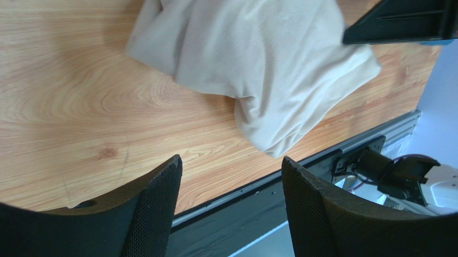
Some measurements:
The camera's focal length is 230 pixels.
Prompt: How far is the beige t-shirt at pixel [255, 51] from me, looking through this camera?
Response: ~20.1 centimeters

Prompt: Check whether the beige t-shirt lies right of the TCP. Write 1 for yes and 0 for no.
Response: 1

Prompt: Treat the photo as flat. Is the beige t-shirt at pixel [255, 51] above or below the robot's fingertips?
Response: above

